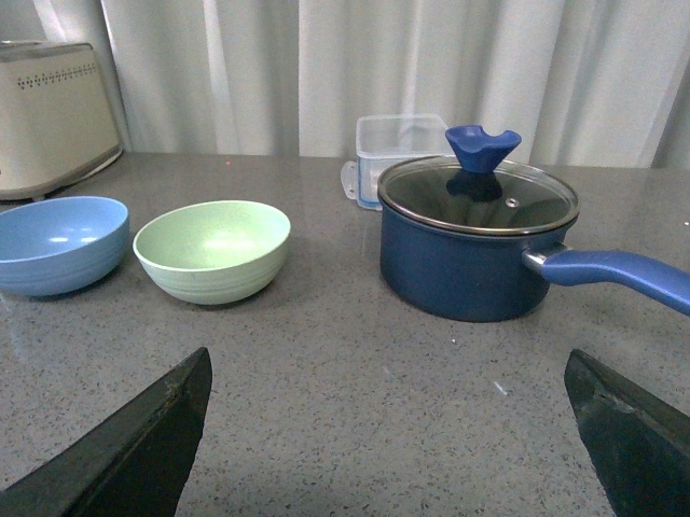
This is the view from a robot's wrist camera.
the green bowl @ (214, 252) distance to camera: 43 cm
lateral correction for the green bowl: left
